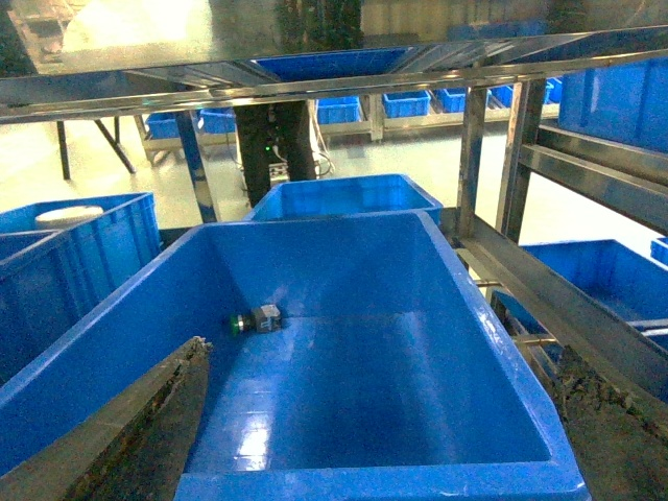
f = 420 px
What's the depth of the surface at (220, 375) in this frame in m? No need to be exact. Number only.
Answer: 0.56
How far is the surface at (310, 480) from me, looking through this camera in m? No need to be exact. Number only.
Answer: 0.20
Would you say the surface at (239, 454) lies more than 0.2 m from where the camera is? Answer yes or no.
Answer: Yes
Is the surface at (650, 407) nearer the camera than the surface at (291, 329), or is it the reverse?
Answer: surface at (650, 407)
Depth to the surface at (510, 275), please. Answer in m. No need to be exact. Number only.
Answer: 0.84
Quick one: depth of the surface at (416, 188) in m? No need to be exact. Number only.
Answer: 0.86
